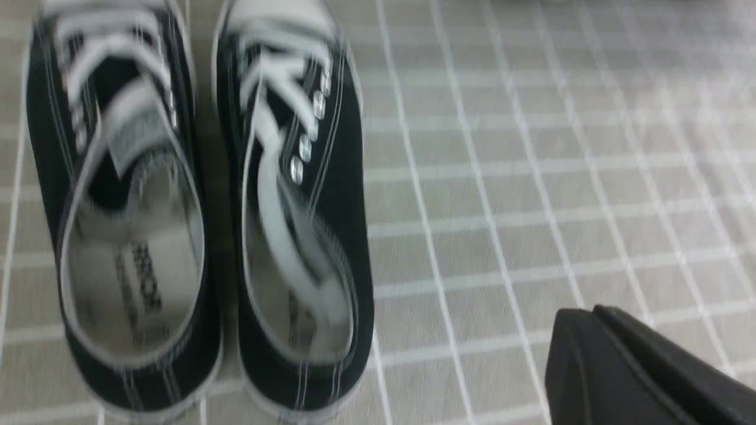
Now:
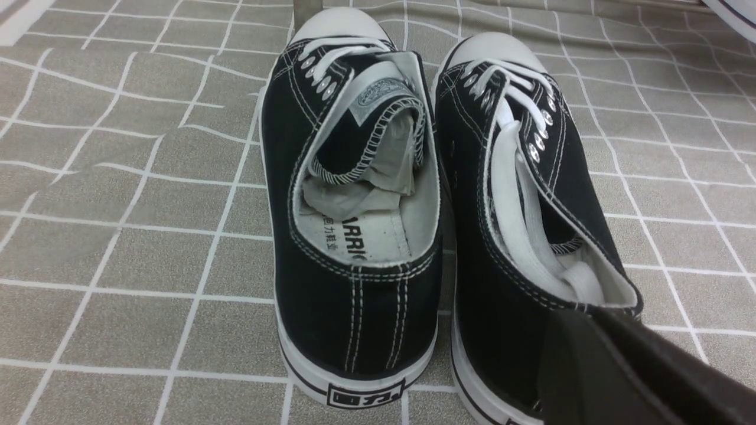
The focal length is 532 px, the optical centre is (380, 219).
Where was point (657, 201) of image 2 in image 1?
[432, 151]
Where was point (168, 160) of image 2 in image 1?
out of view
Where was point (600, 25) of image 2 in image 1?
out of view
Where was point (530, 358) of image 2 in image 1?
[284, 383]
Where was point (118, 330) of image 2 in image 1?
out of view
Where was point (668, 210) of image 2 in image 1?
[440, 159]
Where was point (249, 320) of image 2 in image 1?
[57, 350]
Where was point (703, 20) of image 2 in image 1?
out of view
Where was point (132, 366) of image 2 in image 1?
out of view
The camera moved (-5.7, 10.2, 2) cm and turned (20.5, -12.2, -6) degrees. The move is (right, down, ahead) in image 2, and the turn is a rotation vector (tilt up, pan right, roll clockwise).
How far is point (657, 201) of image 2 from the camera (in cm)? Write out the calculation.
In image 1: (432, 151)
Lens distortion: small
Corrected for the turn = (432, 151) rotated by (-20.5, 12.2, 6) degrees = (551, 358)
Shift in y = 358 - 201 = 157 px
Pixels from centre = 358 - 219 = 139 px
Depth = (focal length * move down - pixels from centre * move ahead) / shift = (532 * 10.2 - 139 * 2) / 157 = (5426.4 - 278) / 157 = 5148.4 / 157 = 32.8 cm
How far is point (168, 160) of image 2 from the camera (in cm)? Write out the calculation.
In image 1: out of view, so can't triangulate
Depth: about 31.1 cm
